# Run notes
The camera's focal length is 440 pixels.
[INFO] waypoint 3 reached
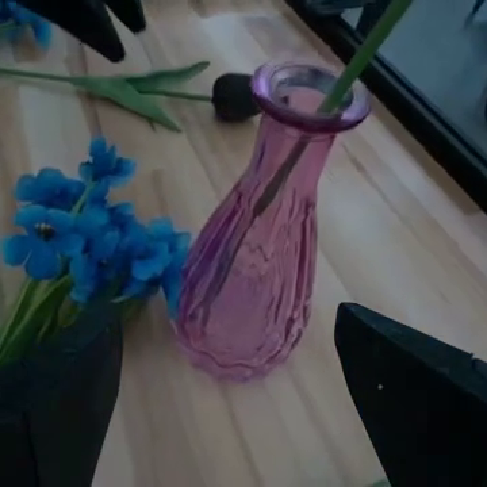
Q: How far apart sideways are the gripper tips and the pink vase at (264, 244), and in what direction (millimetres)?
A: 15 mm right
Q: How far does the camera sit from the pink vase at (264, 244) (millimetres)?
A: 160 mm
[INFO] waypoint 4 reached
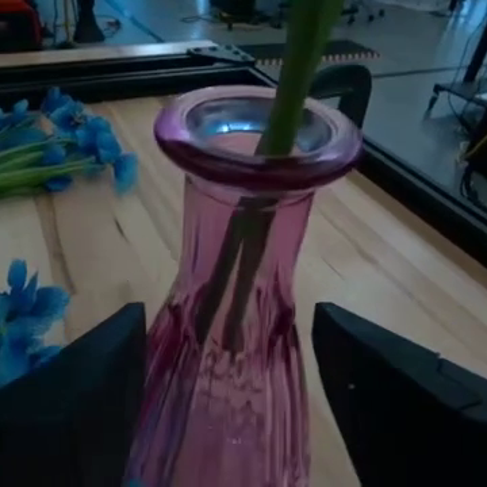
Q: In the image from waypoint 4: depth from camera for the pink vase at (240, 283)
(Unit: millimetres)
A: 83 mm
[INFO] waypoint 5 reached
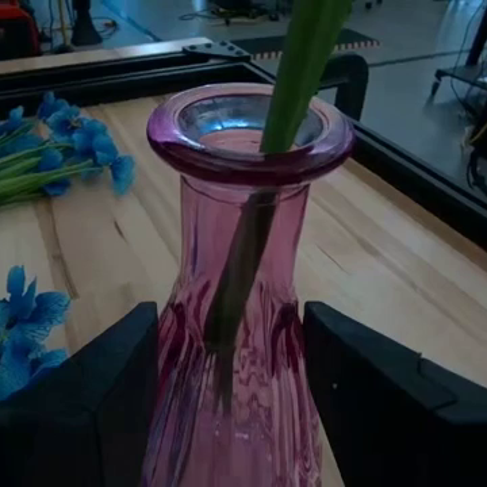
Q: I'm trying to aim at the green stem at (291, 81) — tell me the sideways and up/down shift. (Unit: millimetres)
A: 5 mm right / 55 mm up
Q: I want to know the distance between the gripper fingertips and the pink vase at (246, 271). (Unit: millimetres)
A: 28 mm
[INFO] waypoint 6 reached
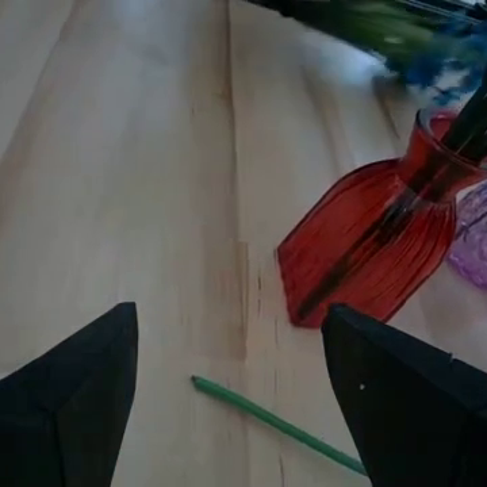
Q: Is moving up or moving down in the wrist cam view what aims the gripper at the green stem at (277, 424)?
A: down
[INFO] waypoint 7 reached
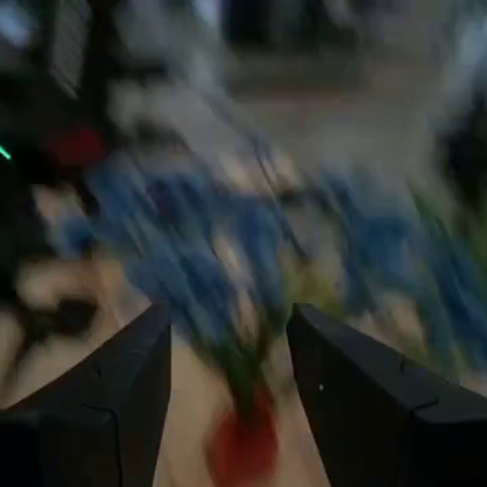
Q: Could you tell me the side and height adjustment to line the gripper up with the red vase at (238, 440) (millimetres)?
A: 32 mm right / 265 mm down
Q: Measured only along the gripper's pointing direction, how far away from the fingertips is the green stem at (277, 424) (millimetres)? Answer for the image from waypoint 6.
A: 56 mm
